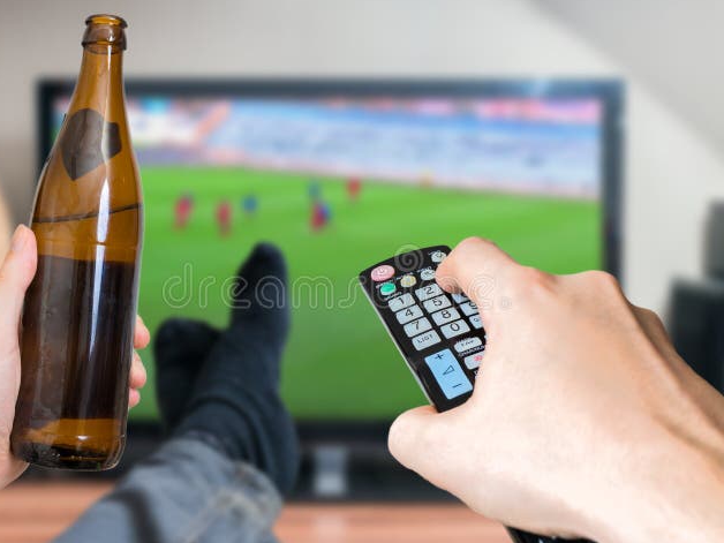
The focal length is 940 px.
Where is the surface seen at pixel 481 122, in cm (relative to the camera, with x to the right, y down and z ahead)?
(19, -24, 154)

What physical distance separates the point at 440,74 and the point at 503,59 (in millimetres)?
116

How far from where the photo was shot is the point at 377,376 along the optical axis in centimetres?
155

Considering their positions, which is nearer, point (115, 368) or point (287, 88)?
point (115, 368)

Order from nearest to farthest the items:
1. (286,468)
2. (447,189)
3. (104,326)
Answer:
1. (104,326)
2. (286,468)
3. (447,189)

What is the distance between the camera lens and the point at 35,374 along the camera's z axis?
45 centimetres

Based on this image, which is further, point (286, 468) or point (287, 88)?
point (287, 88)

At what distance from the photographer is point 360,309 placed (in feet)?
4.66

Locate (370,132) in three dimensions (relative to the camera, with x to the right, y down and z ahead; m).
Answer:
(0.01, -0.23, 1.55)

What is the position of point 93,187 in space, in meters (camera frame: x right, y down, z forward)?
(-0.13, -0.04, 0.47)

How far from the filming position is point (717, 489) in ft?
1.09

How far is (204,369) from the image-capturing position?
1.20m

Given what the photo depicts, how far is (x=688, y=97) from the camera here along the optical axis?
174 centimetres

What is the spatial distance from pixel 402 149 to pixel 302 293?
0.29m

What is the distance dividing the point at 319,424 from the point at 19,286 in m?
1.15

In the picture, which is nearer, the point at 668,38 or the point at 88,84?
the point at 88,84

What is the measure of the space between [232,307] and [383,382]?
0.37 m

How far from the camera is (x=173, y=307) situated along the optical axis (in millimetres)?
1319

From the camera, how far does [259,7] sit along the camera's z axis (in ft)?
5.57

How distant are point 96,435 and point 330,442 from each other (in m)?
1.14

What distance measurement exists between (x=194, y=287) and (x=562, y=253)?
644mm

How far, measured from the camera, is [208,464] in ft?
3.10

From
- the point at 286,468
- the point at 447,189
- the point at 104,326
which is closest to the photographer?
the point at 104,326
